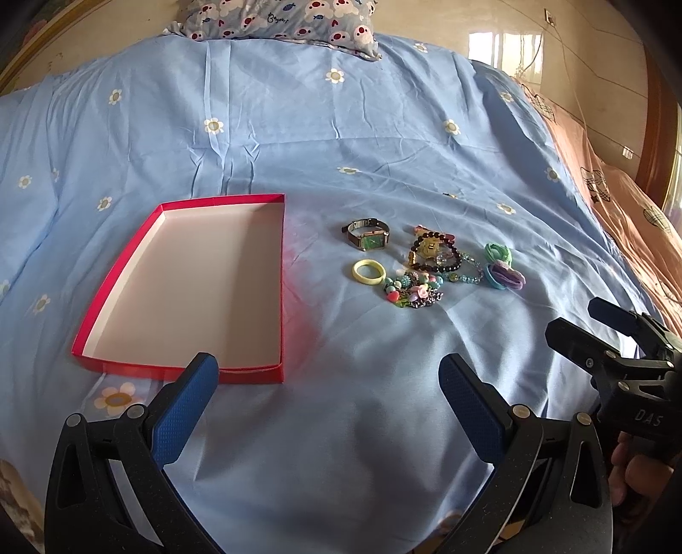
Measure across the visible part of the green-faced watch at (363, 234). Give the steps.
True size ~ 5.4 cm
Opposite edges: (347, 237), (389, 231)
Apparent size = sqrt((389 - 347)**2 + (237 - 231)**2) = 42 px
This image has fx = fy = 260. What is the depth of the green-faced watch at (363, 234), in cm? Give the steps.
Depth = focal length * true size / apparent size = 260 * 5.4 / 42 = 33.4 cm
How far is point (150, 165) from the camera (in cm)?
46.5
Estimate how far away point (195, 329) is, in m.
0.224
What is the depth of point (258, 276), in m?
0.281
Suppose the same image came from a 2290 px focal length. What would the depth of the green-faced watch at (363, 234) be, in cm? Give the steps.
Depth = focal length * true size / apparent size = 2290 * 5.4 / 42 = 294.4 cm
